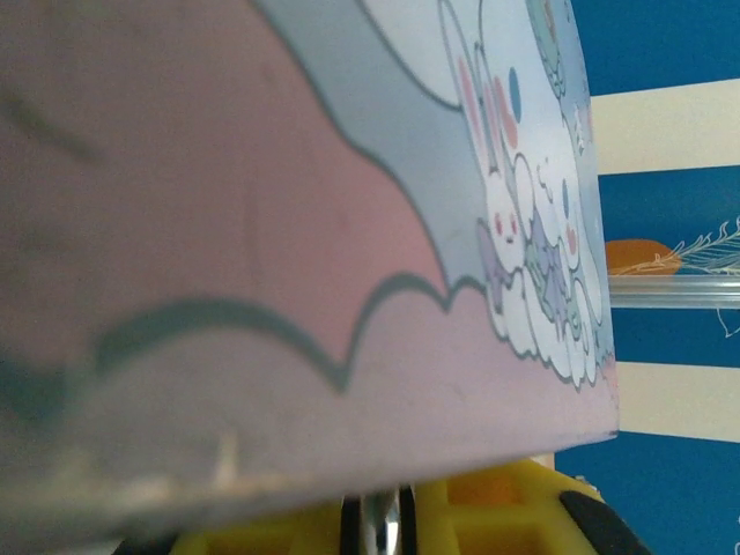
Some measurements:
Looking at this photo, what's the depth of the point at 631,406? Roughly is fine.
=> 27 in
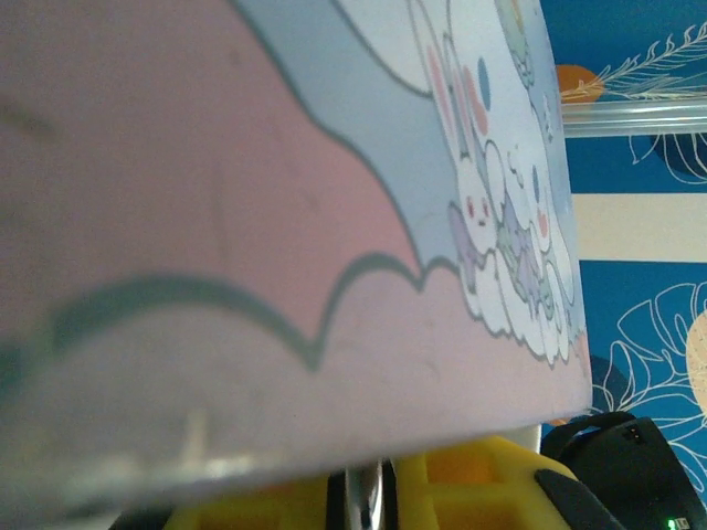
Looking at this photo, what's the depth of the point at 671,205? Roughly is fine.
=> 27 in
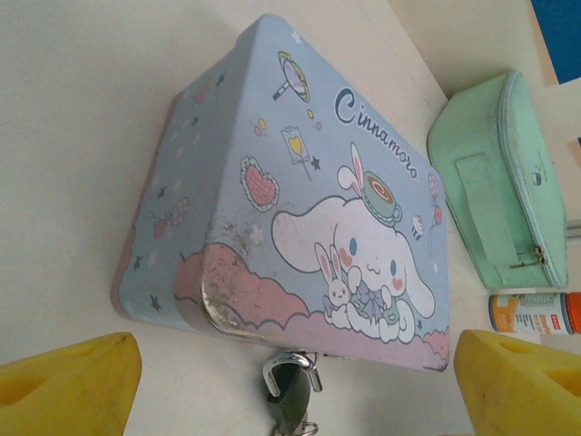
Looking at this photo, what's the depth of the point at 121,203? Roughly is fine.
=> 6 in
